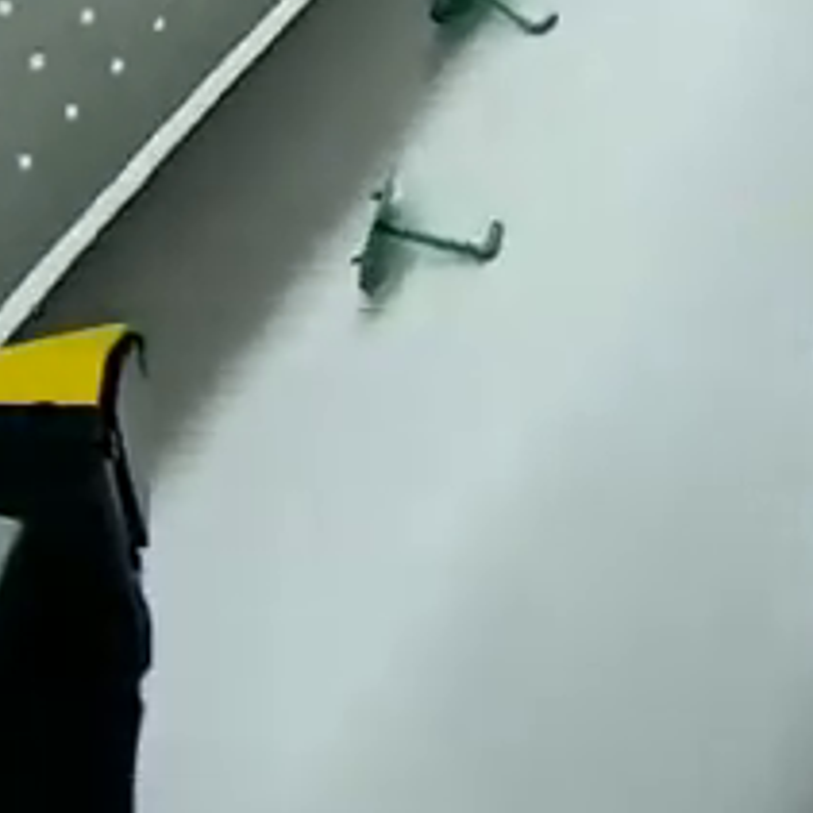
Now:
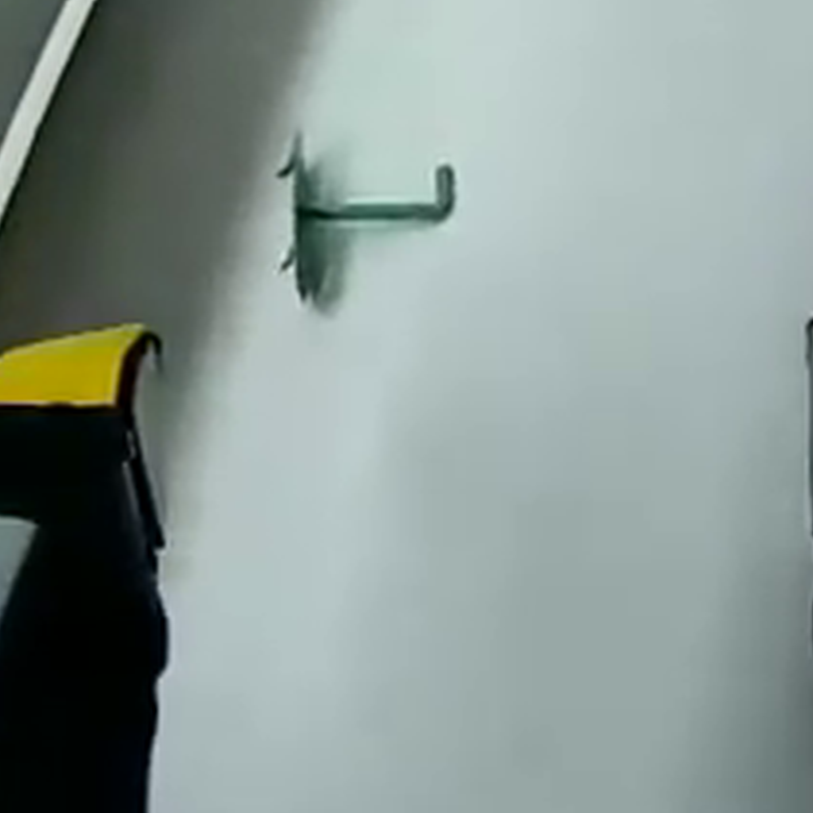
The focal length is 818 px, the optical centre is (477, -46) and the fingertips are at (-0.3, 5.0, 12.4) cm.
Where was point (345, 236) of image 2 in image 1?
[408, 255]
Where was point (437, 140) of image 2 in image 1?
[500, 205]
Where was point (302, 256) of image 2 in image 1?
[369, 260]
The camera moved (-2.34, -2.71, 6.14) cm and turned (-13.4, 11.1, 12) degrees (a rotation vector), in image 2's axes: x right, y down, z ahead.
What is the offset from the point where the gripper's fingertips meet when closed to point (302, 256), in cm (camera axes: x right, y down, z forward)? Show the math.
Same point in image 1: (369, 260)
Lens distortion: noticeable, but triangulation still works here
Corrected for the turn = (369, 260) rotated by (13.4, -11.1, -12) degrees = (260, 95)
Disparity in y = 95 − 256 = -161 px
Pixels from centre = 95 − (-46) = 141 px
Depth = (focal length × move down − pixels from centre × move ahead) ÷ disparity = (818 × (-2.71) − 141 × 6.14) ÷ (-161) = (-2216.78 − 865.74) ÷ (-161) = -3082.52 ÷ (-161) = 19.1 cm
Right of the camera ≈ -4.4 cm
Down from the camera ≈ 7.6 cm
Offset = (right, down, depth) − fingertips = (-4.4, 7.6, 19.1) − (-0.3, 5.0, 12.4) = (-4.1, 2.6, 6.7) cm
Between the fingers? no
